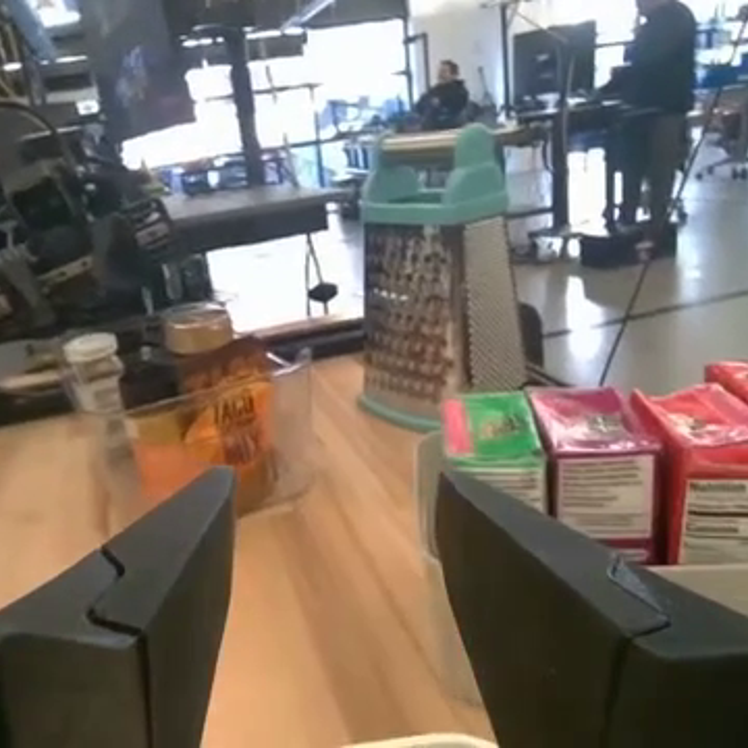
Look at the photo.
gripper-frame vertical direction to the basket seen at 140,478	Down.
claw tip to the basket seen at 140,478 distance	39cm.
